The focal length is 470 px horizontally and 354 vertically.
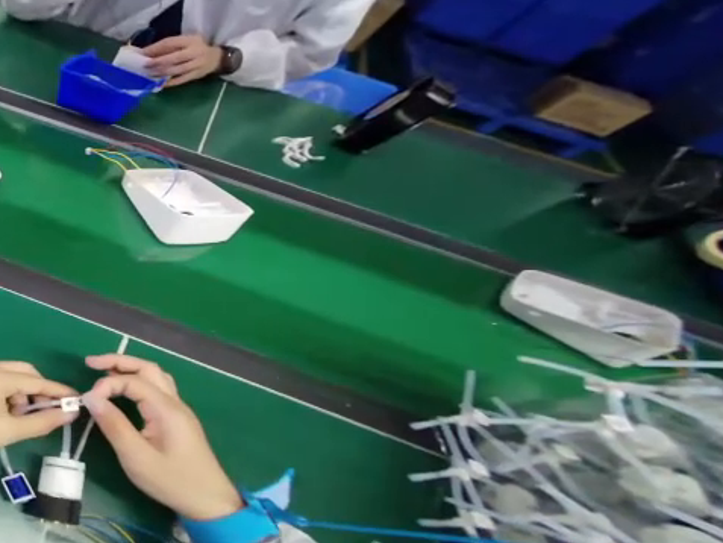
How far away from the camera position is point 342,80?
5.919ft

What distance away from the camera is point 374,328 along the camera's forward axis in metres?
0.62

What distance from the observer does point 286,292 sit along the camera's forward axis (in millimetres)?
586

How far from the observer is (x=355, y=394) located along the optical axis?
1.729 ft

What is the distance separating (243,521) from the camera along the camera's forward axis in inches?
11.80

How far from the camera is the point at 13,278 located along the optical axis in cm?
35.8

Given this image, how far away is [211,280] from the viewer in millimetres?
529

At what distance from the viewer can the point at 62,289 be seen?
0.39 meters

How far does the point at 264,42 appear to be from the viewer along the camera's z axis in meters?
0.88
